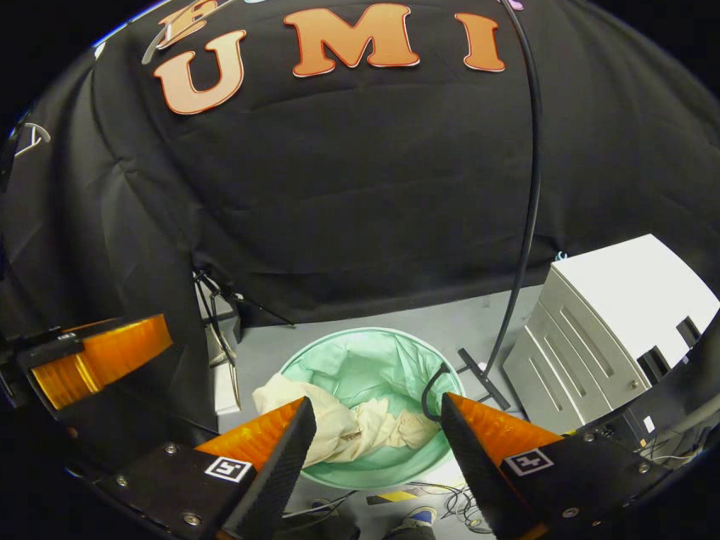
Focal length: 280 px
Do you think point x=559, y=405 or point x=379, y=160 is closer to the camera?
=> point x=559, y=405
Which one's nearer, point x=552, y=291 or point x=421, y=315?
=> point x=552, y=291
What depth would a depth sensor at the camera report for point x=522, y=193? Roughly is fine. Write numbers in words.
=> thirty-three inches
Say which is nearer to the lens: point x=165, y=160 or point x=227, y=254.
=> point x=165, y=160
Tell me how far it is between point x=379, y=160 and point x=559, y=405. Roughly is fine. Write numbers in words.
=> thirty-seven inches
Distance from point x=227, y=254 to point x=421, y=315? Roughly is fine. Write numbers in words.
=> thirty-four inches
